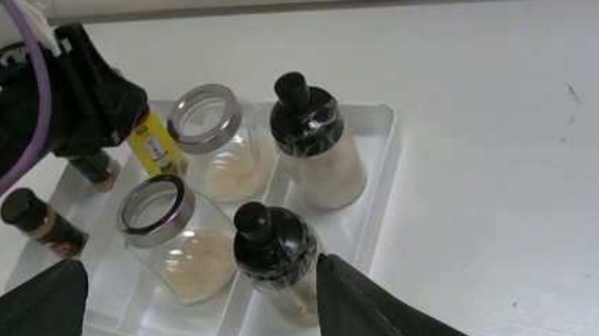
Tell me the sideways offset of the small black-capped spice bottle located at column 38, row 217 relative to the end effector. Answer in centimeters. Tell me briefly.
Roughly 17.0 cm left.
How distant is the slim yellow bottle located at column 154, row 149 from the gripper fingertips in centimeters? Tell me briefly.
The fingertips are 39.2 cm from the slim yellow bottle located at column 154, row 149.
